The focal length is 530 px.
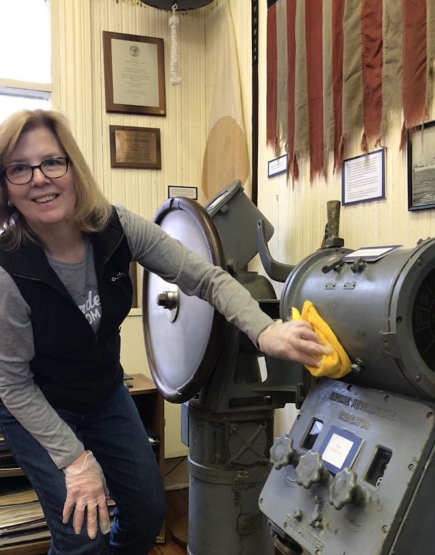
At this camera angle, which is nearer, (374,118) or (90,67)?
(374,118)

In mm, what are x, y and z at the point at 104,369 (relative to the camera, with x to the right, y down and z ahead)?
(-314, 254, 1460)

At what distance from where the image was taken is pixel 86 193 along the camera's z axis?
4.46 feet

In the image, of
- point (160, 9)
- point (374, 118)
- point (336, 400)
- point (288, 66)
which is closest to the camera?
point (336, 400)

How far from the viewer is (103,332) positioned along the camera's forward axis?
142 cm

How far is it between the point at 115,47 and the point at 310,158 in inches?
57.9

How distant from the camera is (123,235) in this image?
1.41 m

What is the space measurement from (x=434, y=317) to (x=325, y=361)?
225 millimetres

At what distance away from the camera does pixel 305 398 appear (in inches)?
51.9

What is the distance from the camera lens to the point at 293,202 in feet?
6.97

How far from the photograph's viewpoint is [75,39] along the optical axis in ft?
8.90

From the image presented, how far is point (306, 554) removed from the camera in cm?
105

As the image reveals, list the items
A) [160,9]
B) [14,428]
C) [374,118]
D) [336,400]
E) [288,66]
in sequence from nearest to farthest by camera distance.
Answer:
1. [336,400]
2. [14,428]
3. [374,118]
4. [288,66]
5. [160,9]

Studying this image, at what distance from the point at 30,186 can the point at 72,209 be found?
12 cm

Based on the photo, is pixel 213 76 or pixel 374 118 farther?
pixel 213 76

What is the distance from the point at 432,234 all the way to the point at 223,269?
582mm

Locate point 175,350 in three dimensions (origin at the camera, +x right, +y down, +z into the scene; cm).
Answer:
(-14, 24, 170)

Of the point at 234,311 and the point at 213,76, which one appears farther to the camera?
the point at 213,76

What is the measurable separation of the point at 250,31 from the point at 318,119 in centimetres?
88

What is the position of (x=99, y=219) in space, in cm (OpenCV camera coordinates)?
(-31, -15, 139)

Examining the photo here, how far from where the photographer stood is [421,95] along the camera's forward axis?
1412 mm

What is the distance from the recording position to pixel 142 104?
9.38 ft

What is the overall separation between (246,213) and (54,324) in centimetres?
79
